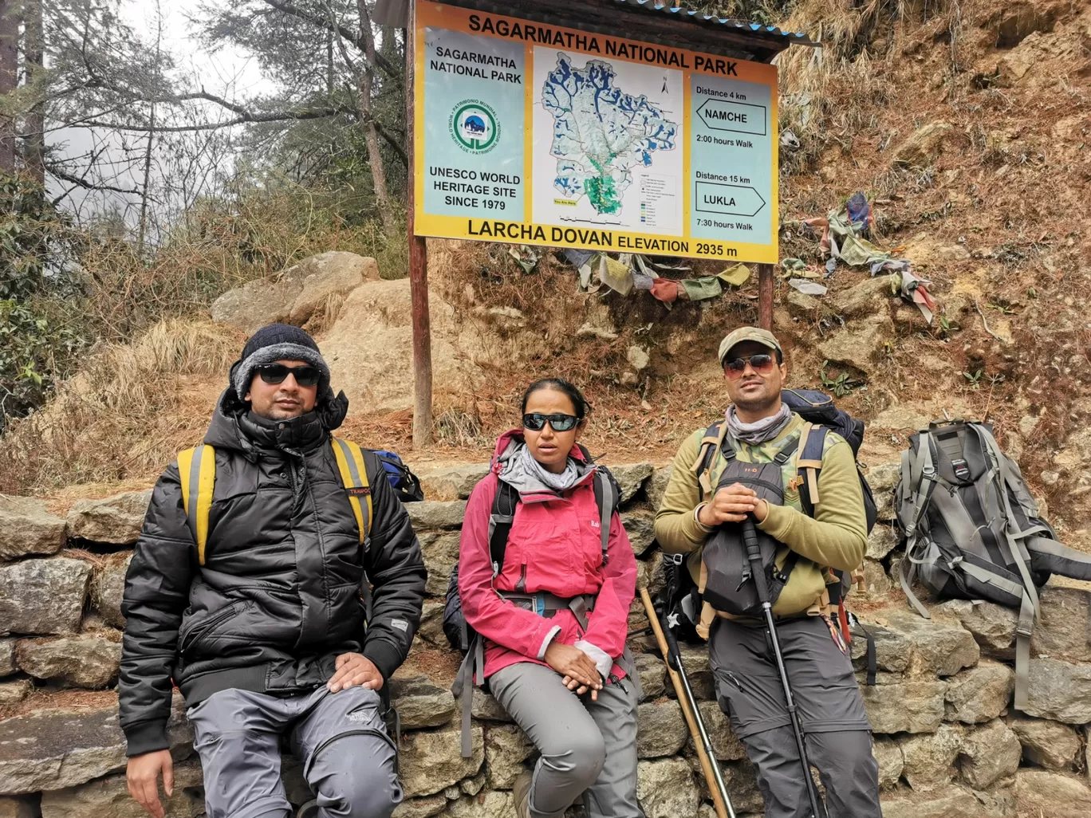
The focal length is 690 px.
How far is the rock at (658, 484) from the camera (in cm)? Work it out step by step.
Edges: (670, 464), (654, 511)
Real size ≈ 31.8 cm
Size in pixels = √((670 − 654)² + (511 − 464)²) = 50 px
Depth = focal length × real size / size in pixels = 690 × 31.8 / 50 = 438.8 cm
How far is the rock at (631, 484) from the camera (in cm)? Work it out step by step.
Edges: (608, 468), (653, 468)
Real size ≈ 28.0 cm
Size in pixels = 653 − 608 = 45 px
Depth = focal length × real size / size in pixels = 690 × 28.0 / 45 = 429.3 cm
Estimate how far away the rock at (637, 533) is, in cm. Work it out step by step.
Edges: (624, 511), (641, 554)
Real size ≈ 28.2 cm
Size in pixels = √((641 − 624)² + (554 − 511)²) = 46 px
Depth = focal length × real size / size in pixels = 690 × 28.2 / 46 = 423.0 cm
